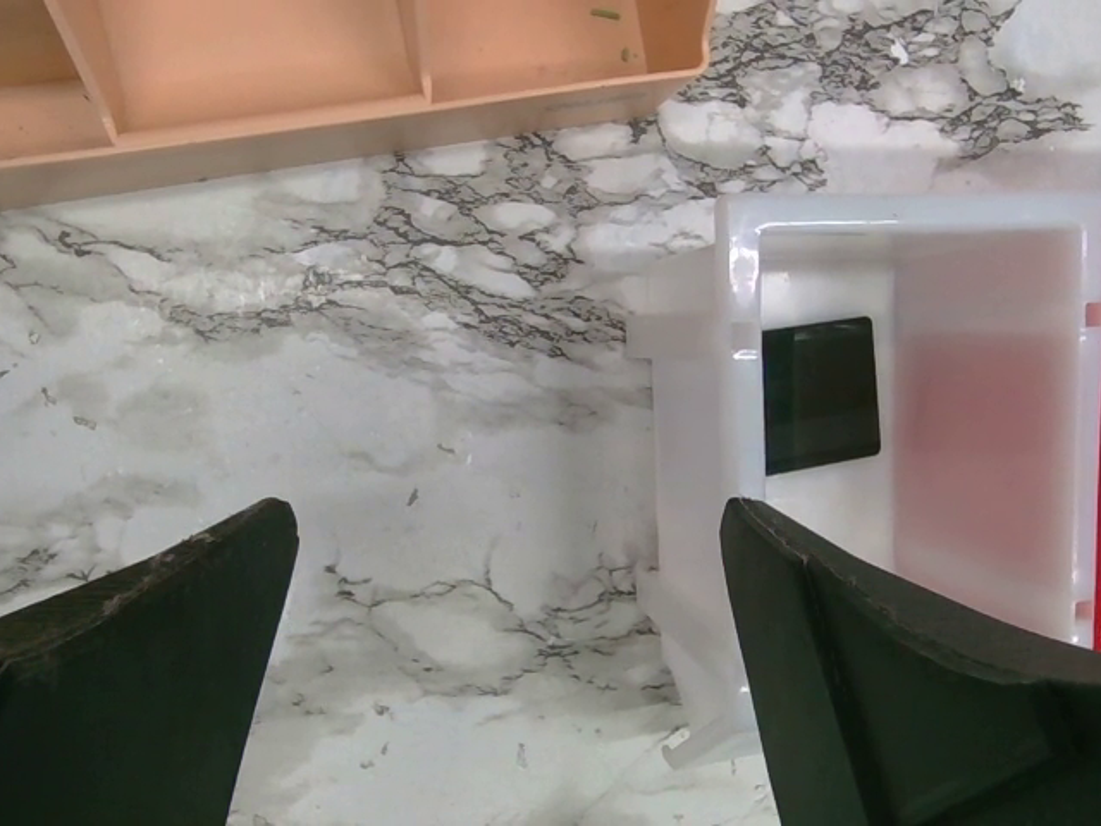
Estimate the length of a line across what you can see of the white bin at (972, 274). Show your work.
True size ≈ 13.1 cm
Opposite edges: (658, 481), (1097, 478)
Apparent size = √((1097 − 658)² + (481 − 478)²) = 439 px
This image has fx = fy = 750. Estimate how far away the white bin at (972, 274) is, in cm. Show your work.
Distance from the camera = focal length × true size ÷ apparent size = 750 × 13.1 ÷ 439 = 22.4 cm
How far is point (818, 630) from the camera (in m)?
0.101
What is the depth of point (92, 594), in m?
0.094
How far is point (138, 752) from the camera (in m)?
0.090
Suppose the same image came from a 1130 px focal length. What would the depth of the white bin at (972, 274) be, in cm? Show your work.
Distance from the camera = focal length × true size ÷ apparent size = 1130 × 13.1 ÷ 439 = 33.7 cm
